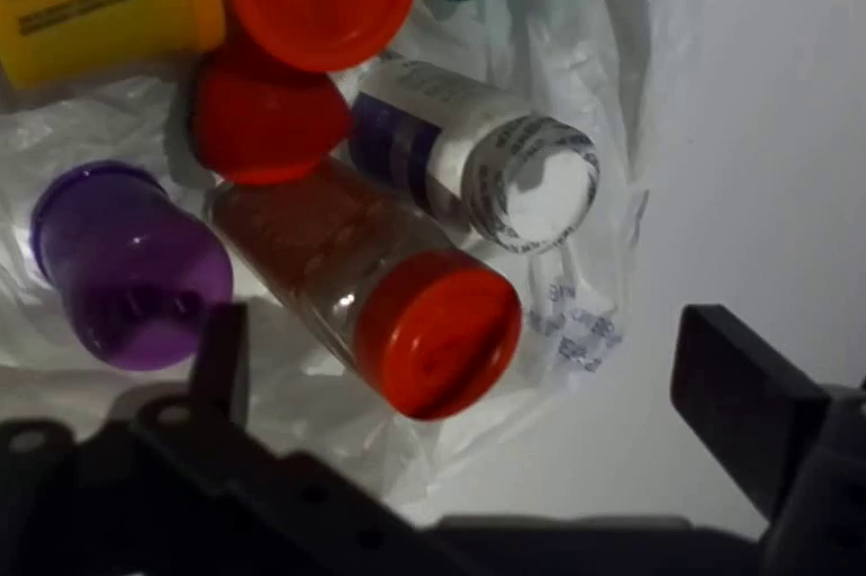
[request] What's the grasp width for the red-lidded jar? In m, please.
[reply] 0.043 m.
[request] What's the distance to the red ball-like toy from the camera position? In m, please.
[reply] 0.231 m.
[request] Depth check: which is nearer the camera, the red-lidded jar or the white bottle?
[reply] The red-lidded jar.
